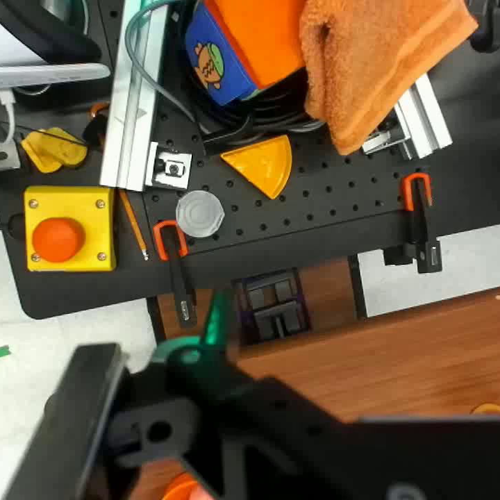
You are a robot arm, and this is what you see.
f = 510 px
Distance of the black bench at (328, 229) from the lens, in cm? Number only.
53.0
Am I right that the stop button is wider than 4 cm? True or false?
True
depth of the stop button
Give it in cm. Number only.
44.3
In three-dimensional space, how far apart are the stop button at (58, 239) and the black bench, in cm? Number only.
25.6
